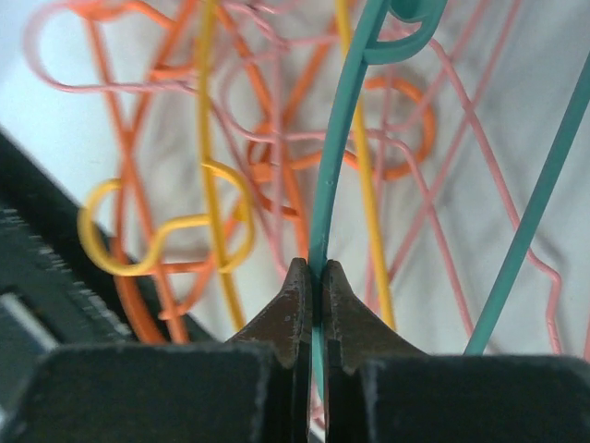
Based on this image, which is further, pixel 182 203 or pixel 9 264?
pixel 9 264

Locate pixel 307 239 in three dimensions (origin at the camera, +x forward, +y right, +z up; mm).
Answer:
(240, 8, -10)

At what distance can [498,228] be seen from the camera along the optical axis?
219 millimetres

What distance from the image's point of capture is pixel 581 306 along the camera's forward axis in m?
0.208

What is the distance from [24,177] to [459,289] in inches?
12.86

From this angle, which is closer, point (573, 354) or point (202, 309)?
point (573, 354)

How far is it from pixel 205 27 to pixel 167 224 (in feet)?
0.406

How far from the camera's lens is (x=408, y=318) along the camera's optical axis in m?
0.234

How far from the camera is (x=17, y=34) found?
310 millimetres

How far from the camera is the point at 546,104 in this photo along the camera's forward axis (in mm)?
211

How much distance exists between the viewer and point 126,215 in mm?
286

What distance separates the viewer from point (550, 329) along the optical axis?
0.694 ft

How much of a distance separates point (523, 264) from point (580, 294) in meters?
0.034

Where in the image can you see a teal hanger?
(334, 156)

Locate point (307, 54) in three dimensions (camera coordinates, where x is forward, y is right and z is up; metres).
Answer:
(0.249, 0.008, 0.105)

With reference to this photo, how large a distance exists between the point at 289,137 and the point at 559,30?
165 mm

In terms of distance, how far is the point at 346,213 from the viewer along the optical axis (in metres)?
0.244

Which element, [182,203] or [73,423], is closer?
[73,423]
